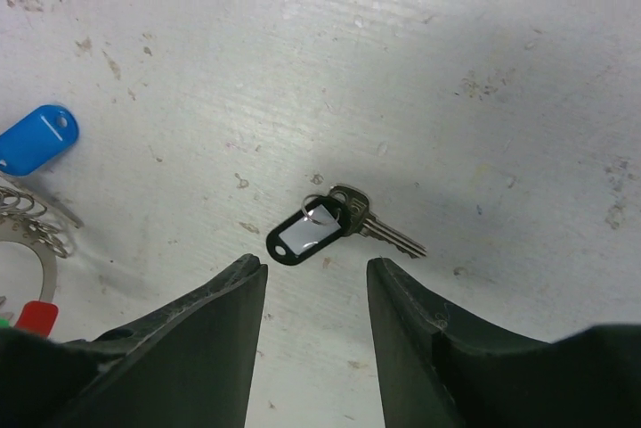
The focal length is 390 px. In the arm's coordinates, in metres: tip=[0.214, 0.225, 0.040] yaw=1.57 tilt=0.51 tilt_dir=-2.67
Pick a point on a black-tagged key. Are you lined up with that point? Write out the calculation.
Black-tagged key: pixel (306, 234)
Going straight down, the gripper lands at: (334, 222)
Error right in the picture ≈ -0.014 m
Error up in the picture ≈ -0.009 m
Picture right, in the arm's axes = (cos(yaw), sin(yaw)) = (cos(1.57), sin(1.57)) = (0.001, 1.000)
Picture up, in the arm's axes = (-sin(yaw), cos(yaw)) = (-1.000, 0.001)
Move = error right × picture right + error up × picture up = -0.014 × (0.001, 1.000) + (-0.009) × (-1.000, 0.001) = (0.009, -0.014) m
Goal = tip + move = (0.214, 0.225) + (0.009, -0.014) = (0.223, 0.211) m
Length of the move = √(0.009² + (-0.014)²) = 0.017 m
Lined up (within 0.02 m)? 0.017 < 0.02, so yes
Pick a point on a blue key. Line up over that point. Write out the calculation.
Blue key: pixel (34, 139)
Going straight down, the gripper lands at: (334, 222)
Error right in the picture ≈ -0.146 m
Error up in the picture ≈ 0.034 m
Picture right, in the arm's axes = (cos(yaw), sin(yaw)) = (cos(1.57), sin(1.57)) = (0.001, 1.000)
Picture up, in the arm's axes = (-sin(yaw), cos(yaw)) = (-1.000, 0.001)
Move = error right × picture right + error up × picture up = -0.146 × (0.001, 1.000) + 0.034 × (-1.000, 0.001) = (-0.034, -0.146) m
Goal = tip + move = (0.214, 0.225) + (-0.034, -0.146) = (0.180, 0.079) m
Length of the move = √((-0.034)² + (-0.146)²) = 0.150 m
Already lined up (within 0.02 m)? 0.150 ≥ 0.02, so no
